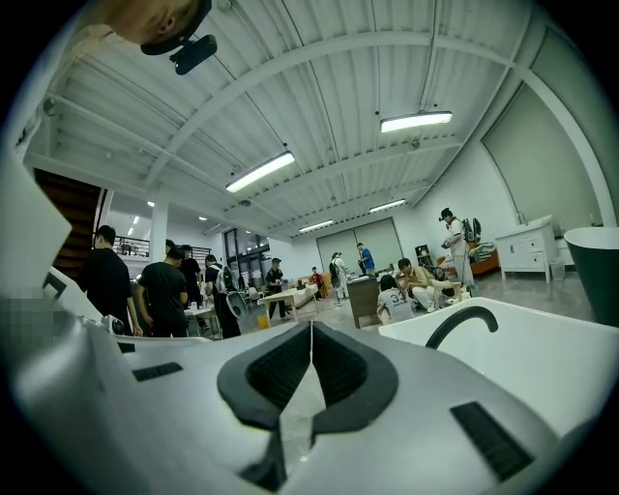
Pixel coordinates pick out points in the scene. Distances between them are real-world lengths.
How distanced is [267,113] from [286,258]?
4.516 m

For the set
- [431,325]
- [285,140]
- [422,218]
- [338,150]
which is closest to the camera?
[431,325]

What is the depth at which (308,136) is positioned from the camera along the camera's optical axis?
1.891 meters

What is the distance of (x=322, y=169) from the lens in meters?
2.632

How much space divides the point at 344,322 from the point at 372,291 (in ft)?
3.091

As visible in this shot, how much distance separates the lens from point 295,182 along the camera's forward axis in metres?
2.784

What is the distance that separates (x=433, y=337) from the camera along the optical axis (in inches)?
7.96

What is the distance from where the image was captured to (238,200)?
3072 mm

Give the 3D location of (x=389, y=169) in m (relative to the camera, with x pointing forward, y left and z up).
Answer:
(3.057, -1.859, 1.880)

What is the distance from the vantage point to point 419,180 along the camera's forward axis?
12.143 feet

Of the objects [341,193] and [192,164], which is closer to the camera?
[192,164]

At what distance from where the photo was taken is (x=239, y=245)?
5.360 meters

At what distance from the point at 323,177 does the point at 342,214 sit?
7.849 ft

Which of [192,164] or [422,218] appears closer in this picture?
[192,164]

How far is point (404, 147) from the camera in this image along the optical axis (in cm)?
216.1

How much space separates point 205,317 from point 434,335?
113.82 inches

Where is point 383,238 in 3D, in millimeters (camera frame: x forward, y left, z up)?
(4745, -2451, 317)

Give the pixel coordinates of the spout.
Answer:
(463, 316)
